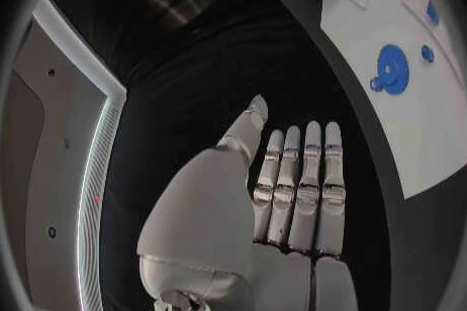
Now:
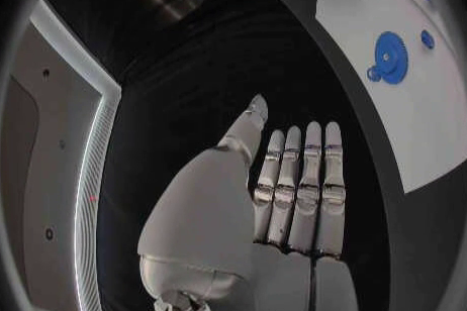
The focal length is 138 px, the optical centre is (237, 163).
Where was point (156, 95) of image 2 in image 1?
[161, 97]
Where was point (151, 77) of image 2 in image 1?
[156, 79]
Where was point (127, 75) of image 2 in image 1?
[133, 77]
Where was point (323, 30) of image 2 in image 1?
[327, 39]
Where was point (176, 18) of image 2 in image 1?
[182, 22]
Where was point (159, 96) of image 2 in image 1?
[164, 98]
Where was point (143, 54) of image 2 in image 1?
[148, 56]
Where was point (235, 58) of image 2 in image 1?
[239, 62]
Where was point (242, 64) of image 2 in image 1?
[246, 68]
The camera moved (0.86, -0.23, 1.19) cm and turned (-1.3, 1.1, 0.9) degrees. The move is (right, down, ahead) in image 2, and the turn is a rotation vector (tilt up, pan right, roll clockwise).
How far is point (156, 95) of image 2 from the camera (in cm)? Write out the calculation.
Same point in image 1: (161, 97)
Lens distortion: too large to triangulate
Depth ≈ 113.7 cm
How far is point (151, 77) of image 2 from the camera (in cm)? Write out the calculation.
Same point in image 1: (156, 79)
Lens distortion: too large to triangulate
Depth ≈ 123.9 cm
